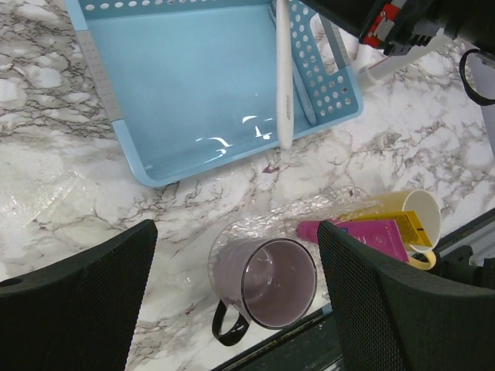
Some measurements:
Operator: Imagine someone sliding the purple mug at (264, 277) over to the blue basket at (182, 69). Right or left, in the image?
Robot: left
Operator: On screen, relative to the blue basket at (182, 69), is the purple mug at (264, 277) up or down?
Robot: down
